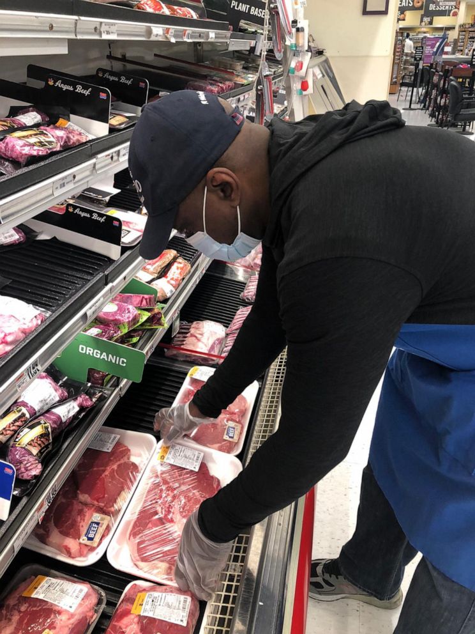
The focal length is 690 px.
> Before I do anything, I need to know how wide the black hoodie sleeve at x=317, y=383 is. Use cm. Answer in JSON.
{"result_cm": 17.6}
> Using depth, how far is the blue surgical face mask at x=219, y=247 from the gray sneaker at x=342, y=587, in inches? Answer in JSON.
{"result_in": 32.9}
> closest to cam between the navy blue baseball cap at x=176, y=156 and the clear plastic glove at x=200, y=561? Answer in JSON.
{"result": "navy blue baseball cap"}
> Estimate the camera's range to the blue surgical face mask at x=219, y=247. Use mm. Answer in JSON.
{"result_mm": 1129}
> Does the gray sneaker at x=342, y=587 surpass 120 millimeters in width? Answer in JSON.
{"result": false}
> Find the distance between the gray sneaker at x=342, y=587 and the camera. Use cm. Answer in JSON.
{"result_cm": 150.5}
